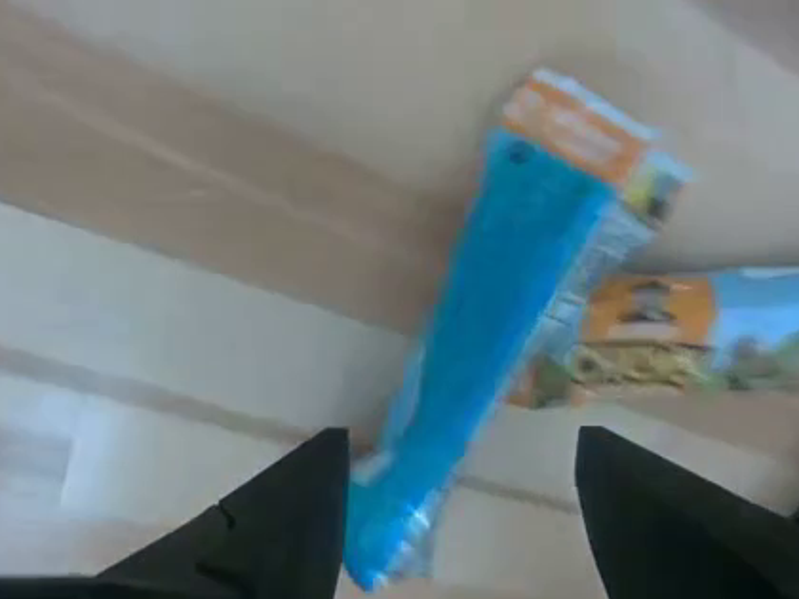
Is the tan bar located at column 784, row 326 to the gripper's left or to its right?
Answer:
right
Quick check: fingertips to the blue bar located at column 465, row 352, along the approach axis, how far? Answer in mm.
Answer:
29 mm
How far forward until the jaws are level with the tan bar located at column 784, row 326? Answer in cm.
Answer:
5 cm
